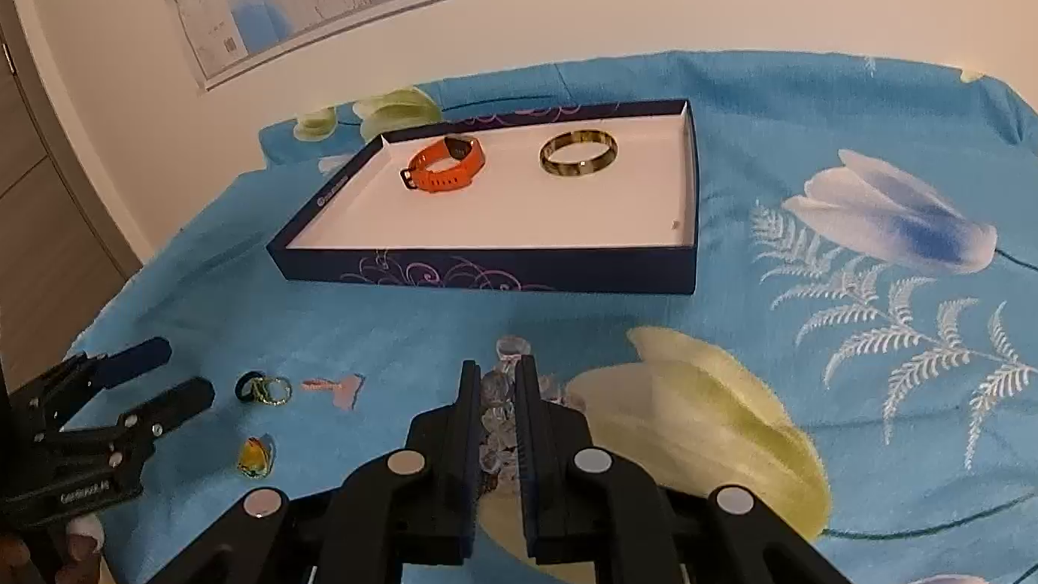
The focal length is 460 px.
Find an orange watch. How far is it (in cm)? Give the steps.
Location: (414, 176)
Edge pixels: (406, 186), (482, 148)
Apparent size = sqrt((482 - 406)**2 + (186 - 148)**2) = 85 px
True size ~ 7.1 cm
Distance = focal length * true size / apparent size = 460 * 7.1 / 85 = 38.4 cm
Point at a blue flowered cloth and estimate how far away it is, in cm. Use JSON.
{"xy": [881, 332], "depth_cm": 15.9}
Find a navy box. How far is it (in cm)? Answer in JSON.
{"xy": [614, 230], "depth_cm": 27.6}
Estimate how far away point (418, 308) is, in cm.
27.1
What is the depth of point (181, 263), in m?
0.423
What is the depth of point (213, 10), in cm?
52.0
